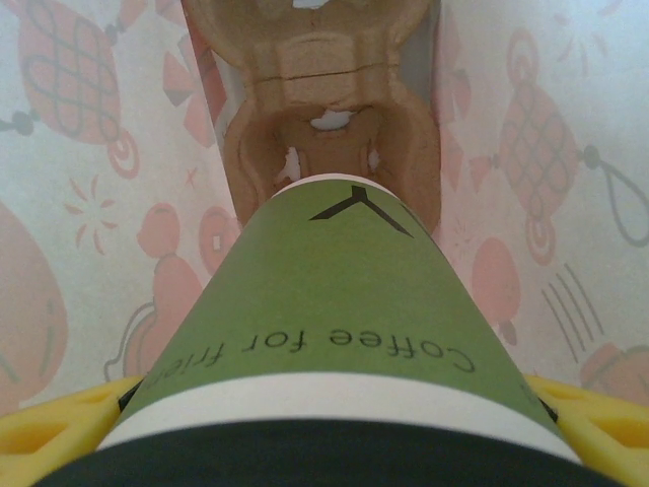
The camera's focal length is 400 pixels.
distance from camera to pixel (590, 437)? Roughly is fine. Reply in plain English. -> The photo places pixel (590, 437) at a depth of 61 millimetres.
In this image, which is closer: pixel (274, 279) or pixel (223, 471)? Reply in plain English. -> From the camera's viewpoint, the closer of pixel (274, 279) and pixel (223, 471) is pixel (223, 471).
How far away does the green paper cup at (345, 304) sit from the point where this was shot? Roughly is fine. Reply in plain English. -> The distance between the camera and the green paper cup at (345, 304) comes out to 64 millimetres.
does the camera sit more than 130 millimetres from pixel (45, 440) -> Nope.
